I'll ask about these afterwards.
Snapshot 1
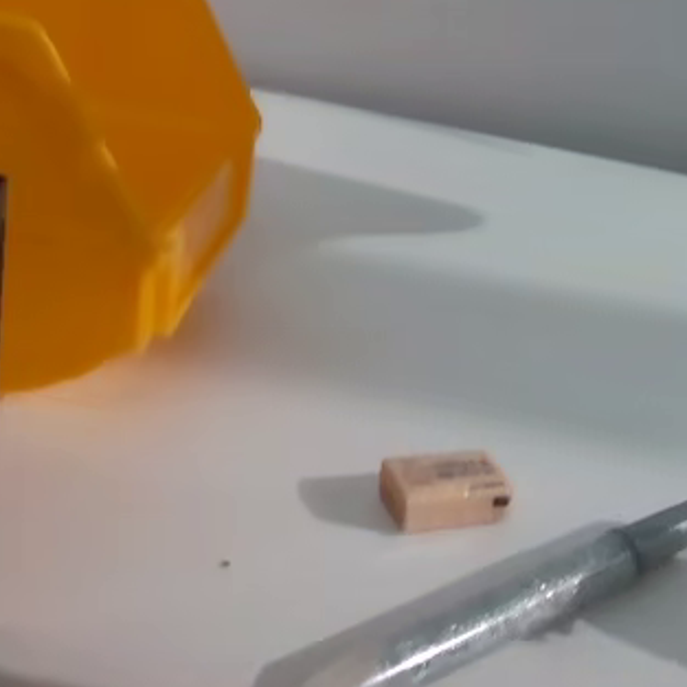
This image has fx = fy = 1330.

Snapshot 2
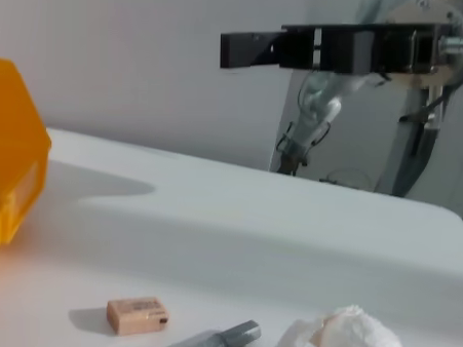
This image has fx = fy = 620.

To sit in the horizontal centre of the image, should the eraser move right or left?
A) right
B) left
A
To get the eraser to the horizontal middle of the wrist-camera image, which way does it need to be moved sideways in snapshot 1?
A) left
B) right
A
